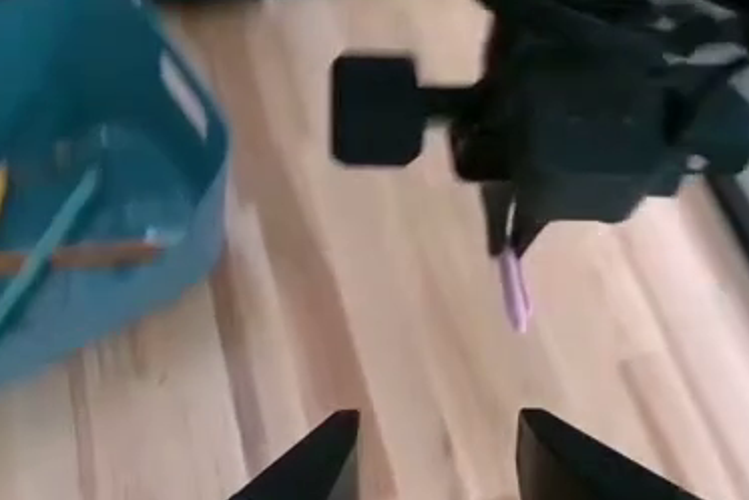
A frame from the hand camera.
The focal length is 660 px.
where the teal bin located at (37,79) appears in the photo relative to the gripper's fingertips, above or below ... above
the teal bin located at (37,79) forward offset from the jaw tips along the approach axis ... 349 millimetres
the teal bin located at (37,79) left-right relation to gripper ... left
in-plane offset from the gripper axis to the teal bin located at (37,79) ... 235 millimetres left and 57 millimetres up
